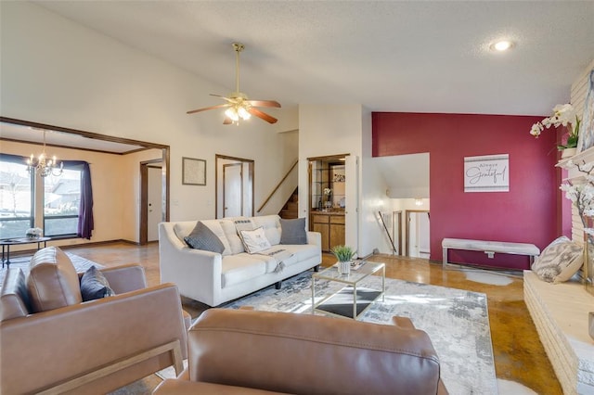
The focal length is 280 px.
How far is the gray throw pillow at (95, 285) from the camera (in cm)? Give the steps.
Opposite edges: (91, 265), (99, 298)
Physical size ≈ 20.4 cm
Size in pixels = √((99 − 91)² + (298 − 265)²) = 34 px
Distance = focal length × physical size / size in pixels = 280 × 20.4 / 34 = 168.0 cm
